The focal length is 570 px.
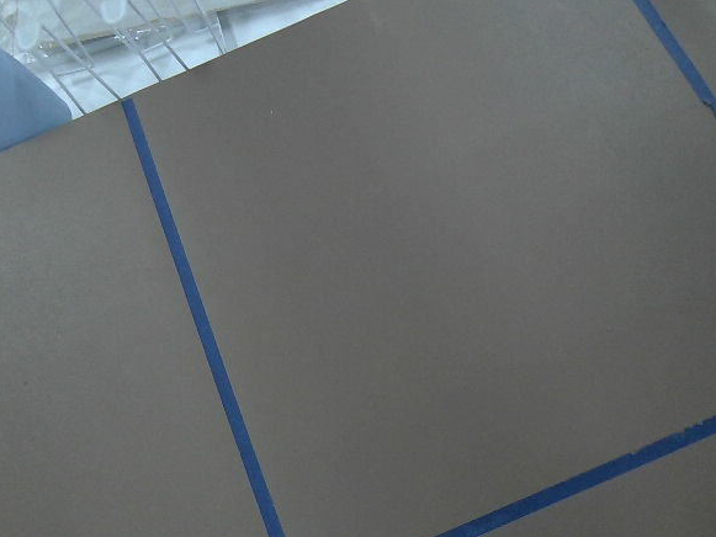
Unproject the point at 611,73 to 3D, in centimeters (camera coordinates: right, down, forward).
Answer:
(19.0, -14.7, 43.4)

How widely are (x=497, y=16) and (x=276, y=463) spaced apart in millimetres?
377

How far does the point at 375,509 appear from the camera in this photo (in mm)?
377

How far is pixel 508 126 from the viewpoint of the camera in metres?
0.43

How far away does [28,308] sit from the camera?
1.432 feet

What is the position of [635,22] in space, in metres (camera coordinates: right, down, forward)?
(0.212, -0.188, 0.443)

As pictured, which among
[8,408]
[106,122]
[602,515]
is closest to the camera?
[602,515]

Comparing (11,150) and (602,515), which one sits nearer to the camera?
(602,515)

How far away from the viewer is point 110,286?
434 millimetres

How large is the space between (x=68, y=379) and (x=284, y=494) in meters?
0.18

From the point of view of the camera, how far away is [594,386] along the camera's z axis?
38.2 centimetres

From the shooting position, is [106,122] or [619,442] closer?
[619,442]

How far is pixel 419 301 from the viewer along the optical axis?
0.41 metres

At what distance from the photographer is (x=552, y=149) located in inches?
16.72

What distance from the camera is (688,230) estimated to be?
400 mm

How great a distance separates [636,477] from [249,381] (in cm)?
26.4

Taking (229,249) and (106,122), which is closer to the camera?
(229,249)

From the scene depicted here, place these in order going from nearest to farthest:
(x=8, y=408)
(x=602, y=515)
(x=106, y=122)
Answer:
(x=602, y=515), (x=8, y=408), (x=106, y=122)

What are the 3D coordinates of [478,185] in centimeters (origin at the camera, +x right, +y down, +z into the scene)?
(8.9, -6.1, 42.4)

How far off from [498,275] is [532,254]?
2.9cm

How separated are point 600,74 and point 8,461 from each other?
0.52m

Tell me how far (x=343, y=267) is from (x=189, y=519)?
0.668 feet

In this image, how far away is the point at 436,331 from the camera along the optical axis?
401mm
